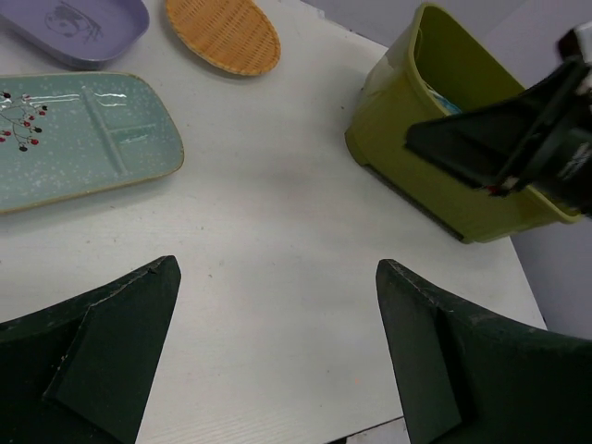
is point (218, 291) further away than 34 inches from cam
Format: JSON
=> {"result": false}
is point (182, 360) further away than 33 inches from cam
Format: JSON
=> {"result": false}
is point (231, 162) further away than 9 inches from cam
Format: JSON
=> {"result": true}
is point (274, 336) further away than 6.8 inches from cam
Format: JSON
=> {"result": true}
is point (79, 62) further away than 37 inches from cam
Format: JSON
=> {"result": false}
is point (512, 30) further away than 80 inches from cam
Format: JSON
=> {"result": false}
